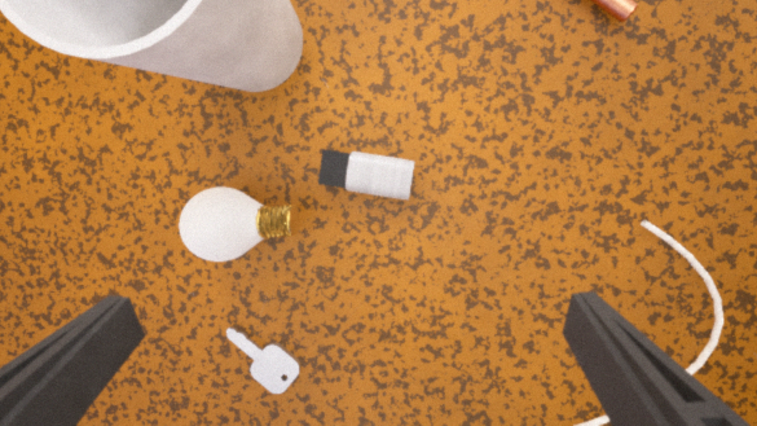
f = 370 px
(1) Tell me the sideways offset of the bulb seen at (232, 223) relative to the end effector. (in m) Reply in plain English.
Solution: It comes to 0.068 metres left.
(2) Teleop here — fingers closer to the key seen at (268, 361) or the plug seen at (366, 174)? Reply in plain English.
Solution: Looks like the plug.
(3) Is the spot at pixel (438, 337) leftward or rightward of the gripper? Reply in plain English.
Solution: Pretty sure it's right.
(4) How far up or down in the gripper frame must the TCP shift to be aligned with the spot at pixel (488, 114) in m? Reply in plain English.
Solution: Around 0.013 metres up, I think.
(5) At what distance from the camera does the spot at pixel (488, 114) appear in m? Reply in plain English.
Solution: 0.197 metres from the camera.
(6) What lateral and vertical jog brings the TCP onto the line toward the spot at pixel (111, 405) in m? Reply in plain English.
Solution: You'd go 0.163 metres left and 0.156 metres down.
